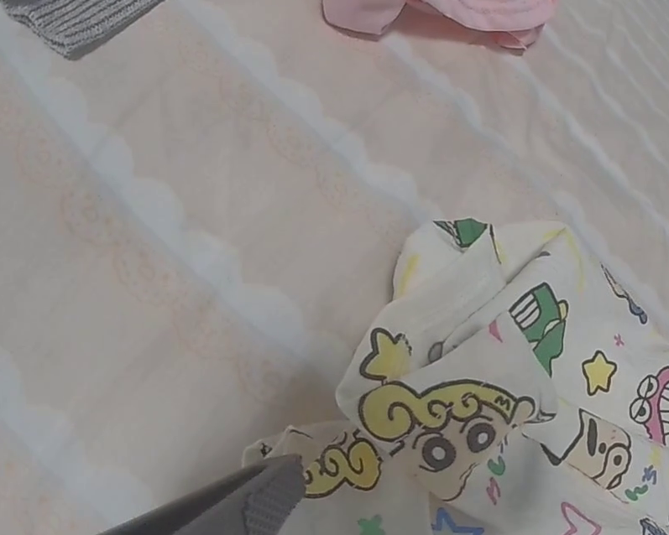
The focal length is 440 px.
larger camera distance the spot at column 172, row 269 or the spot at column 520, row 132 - the spot at column 520, row 132
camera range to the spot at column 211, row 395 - 148 mm
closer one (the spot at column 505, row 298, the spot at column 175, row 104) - the spot at column 505, row 298
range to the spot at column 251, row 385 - 153 mm
